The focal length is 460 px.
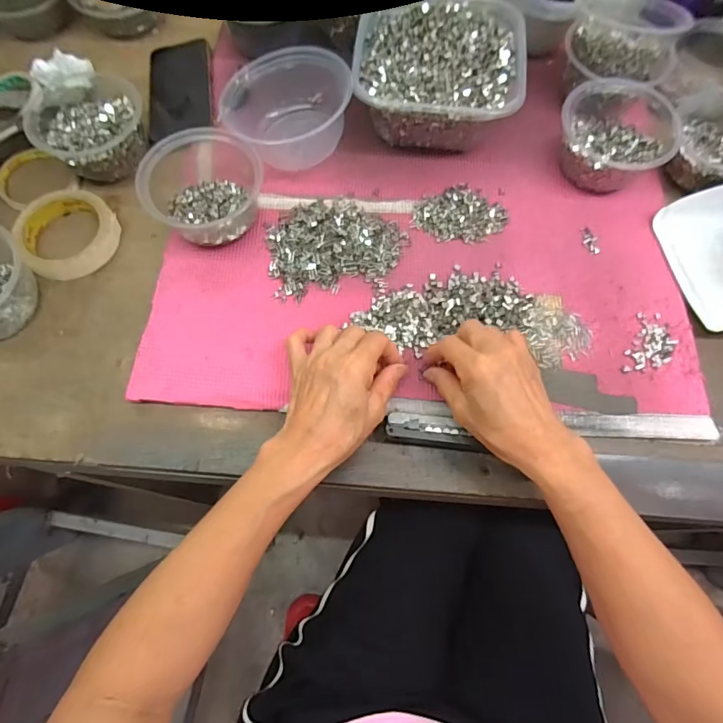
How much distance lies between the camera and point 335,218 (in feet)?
1.536

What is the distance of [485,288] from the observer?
0.448 meters

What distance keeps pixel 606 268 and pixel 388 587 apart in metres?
0.403

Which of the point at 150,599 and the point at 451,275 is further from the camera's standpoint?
the point at 451,275

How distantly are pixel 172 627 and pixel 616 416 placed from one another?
0.387 metres

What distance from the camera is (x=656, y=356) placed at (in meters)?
0.428

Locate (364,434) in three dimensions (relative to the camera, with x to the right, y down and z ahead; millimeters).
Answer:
(2, 56, 356)

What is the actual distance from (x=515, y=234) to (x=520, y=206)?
3.5 centimetres

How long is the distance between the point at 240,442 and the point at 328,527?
2.245 feet

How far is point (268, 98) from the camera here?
1.708ft

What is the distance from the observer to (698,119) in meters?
0.521

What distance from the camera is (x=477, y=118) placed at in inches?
17.96

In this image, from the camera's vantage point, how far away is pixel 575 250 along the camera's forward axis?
471 millimetres

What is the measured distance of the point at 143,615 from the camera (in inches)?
11.88

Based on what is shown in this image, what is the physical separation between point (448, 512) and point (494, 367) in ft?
0.831

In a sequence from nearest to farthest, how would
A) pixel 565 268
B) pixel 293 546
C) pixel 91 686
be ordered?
pixel 91 686 < pixel 565 268 < pixel 293 546

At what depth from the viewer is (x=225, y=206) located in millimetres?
472

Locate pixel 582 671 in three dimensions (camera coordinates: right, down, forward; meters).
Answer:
(0.225, 0.317, 0.469)

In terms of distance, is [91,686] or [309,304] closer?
[91,686]

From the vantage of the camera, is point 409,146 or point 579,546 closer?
point 579,546

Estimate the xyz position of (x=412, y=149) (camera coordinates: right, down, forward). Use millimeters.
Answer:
(57, -236, 514)

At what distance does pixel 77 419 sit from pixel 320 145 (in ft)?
1.194

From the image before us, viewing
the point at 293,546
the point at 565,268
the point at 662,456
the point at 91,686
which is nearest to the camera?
the point at 91,686
